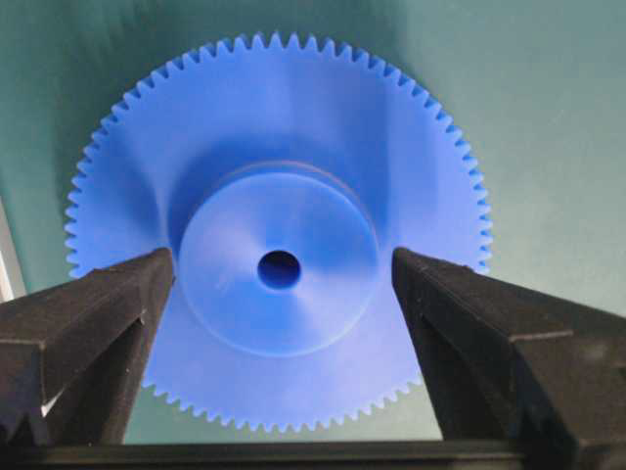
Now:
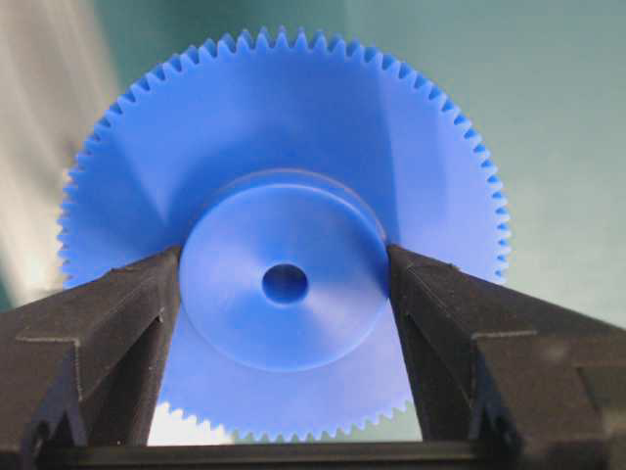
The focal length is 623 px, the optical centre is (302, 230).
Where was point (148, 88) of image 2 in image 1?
moved
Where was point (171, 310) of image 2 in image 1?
moved
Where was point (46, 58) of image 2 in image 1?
out of view
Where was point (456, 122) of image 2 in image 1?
moved
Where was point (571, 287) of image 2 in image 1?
hidden
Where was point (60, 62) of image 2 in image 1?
out of view
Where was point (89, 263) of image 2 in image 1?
moved
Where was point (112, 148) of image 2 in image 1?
moved
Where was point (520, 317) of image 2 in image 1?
on the gripper
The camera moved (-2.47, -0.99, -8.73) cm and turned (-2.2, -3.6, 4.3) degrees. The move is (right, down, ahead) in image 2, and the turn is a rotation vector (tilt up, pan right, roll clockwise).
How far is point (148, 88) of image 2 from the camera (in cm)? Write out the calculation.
Match in image 1: it moved, so can't triangulate
Depth ~ 15.7 cm
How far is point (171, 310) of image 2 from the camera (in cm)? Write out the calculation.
Match in image 1: it moved, so can't triangulate
Depth ~ 15.7 cm
